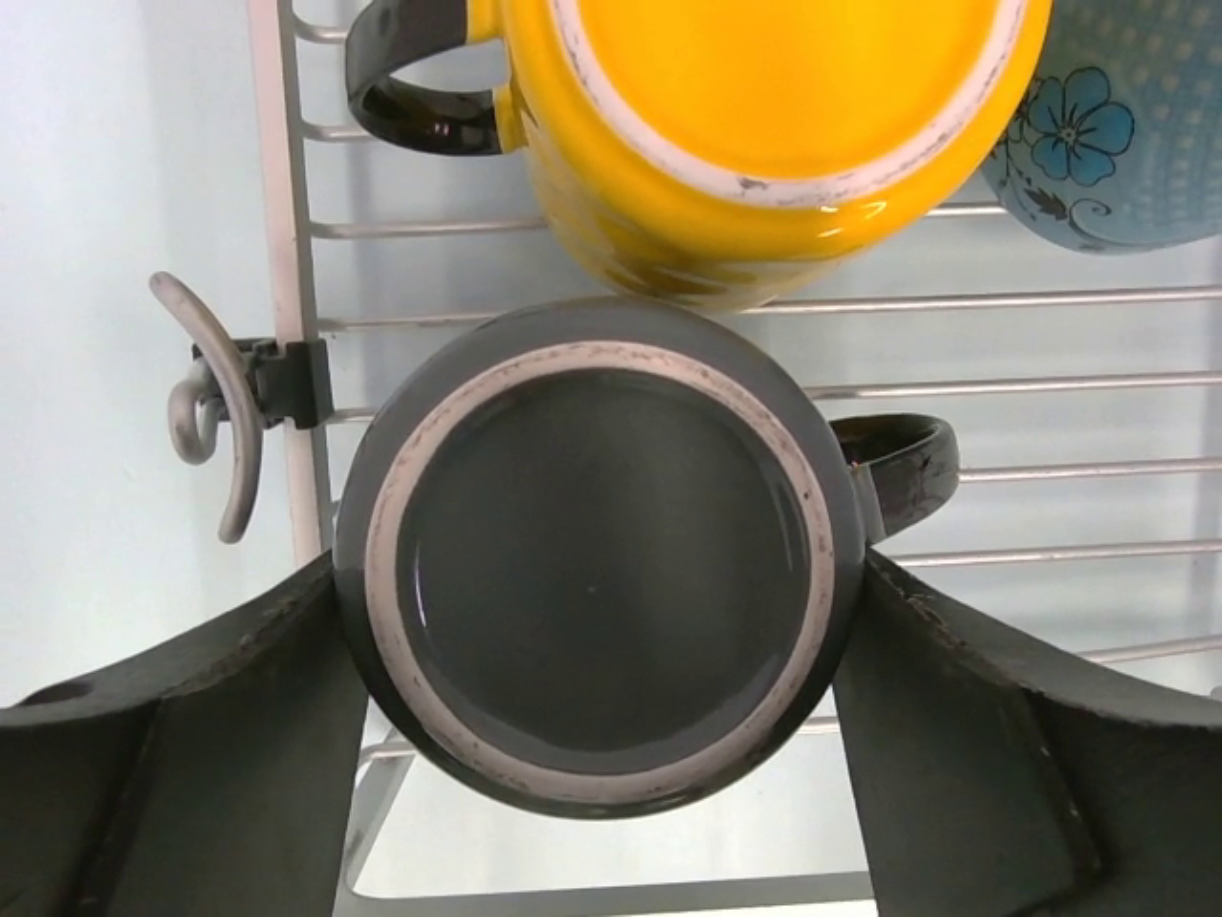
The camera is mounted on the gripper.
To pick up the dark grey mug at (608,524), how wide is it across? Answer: 8.1 cm
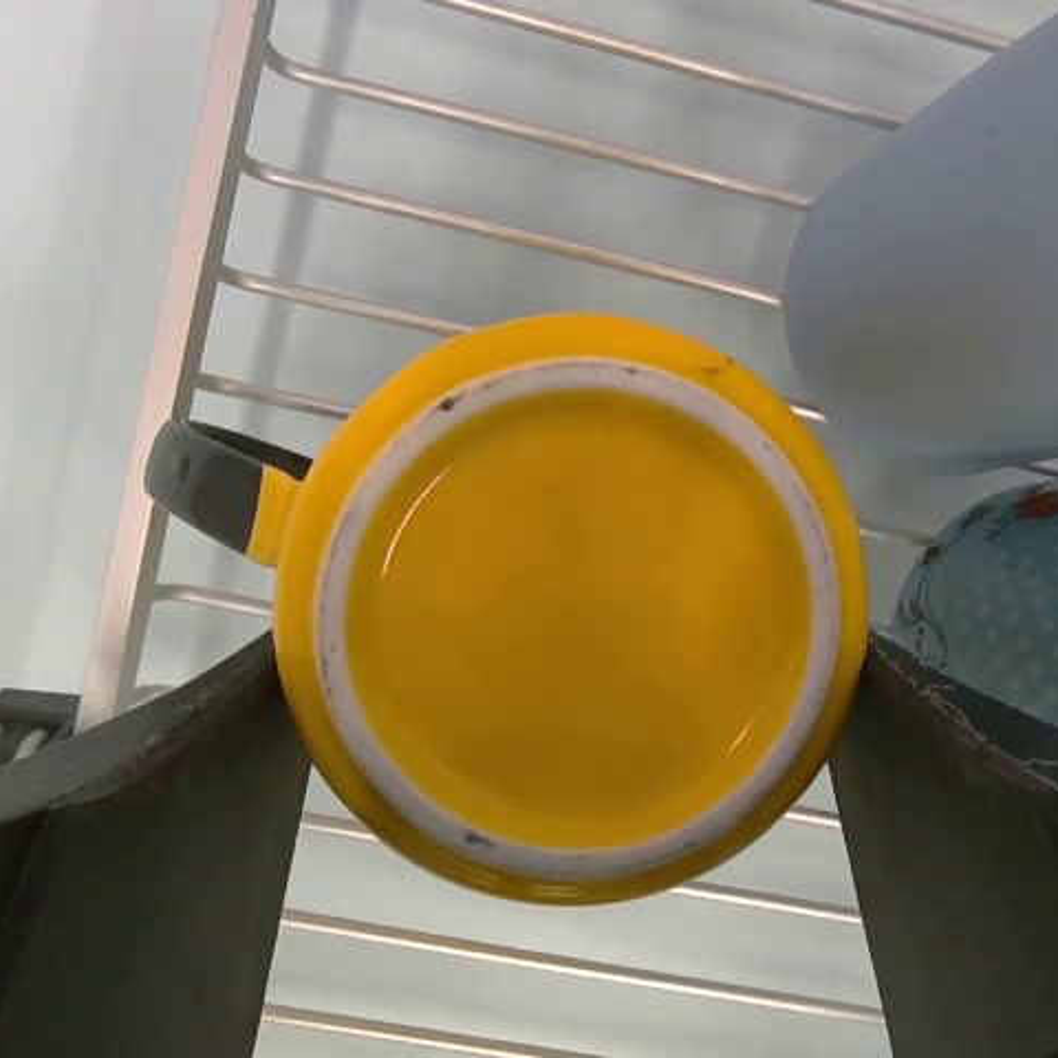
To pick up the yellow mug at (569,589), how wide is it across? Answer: 8.1 cm
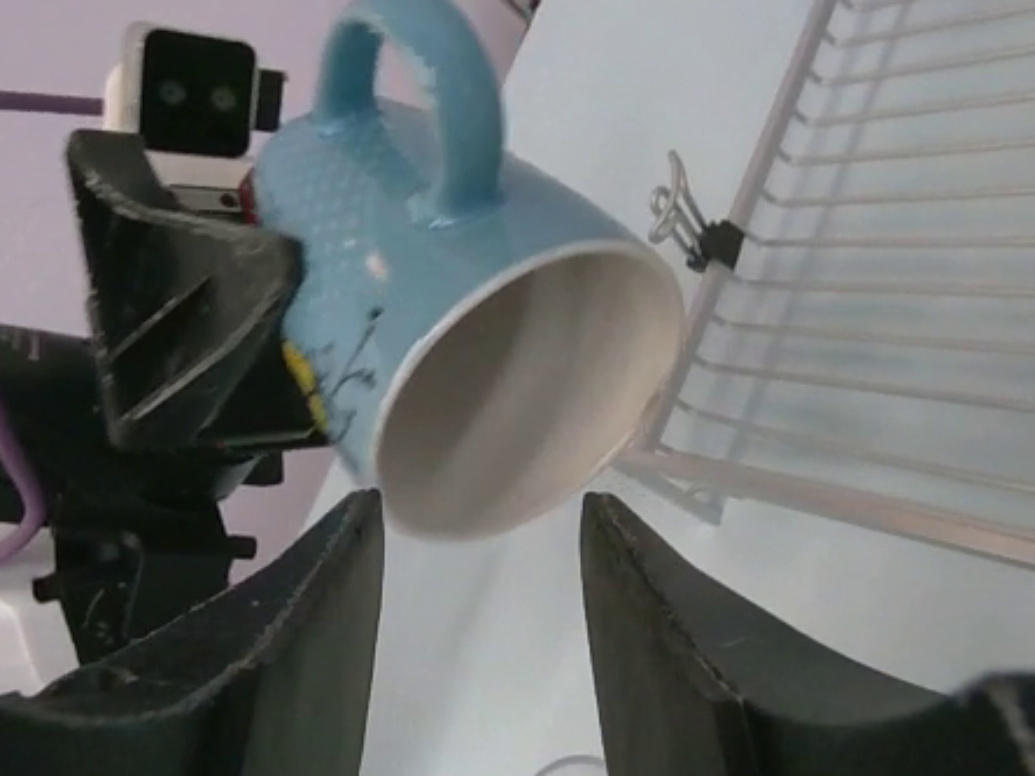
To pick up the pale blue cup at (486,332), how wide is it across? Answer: 6.9 cm
